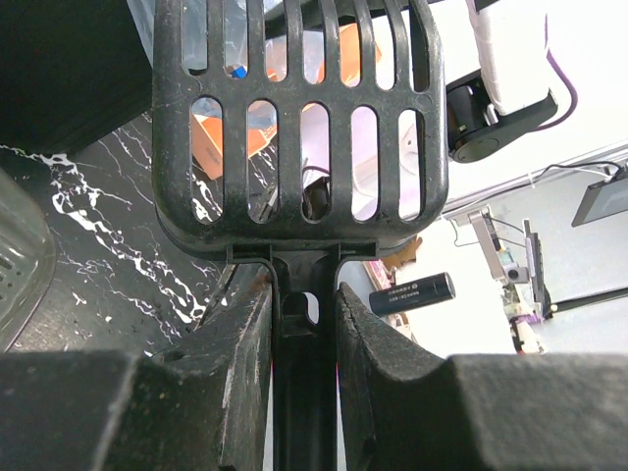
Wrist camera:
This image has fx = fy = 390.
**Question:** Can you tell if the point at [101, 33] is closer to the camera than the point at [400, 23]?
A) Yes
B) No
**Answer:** B) No

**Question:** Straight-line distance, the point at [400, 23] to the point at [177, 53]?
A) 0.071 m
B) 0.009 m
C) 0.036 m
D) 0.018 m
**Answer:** A) 0.071 m

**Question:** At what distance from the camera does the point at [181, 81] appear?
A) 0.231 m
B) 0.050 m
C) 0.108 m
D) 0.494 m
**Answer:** C) 0.108 m

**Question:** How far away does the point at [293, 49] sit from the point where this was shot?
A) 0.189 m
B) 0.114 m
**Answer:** B) 0.114 m

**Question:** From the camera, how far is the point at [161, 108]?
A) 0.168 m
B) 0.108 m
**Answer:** B) 0.108 m

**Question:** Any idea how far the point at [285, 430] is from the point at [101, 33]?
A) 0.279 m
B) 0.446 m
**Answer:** A) 0.279 m

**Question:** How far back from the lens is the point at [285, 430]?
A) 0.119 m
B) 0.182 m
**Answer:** A) 0.119 m

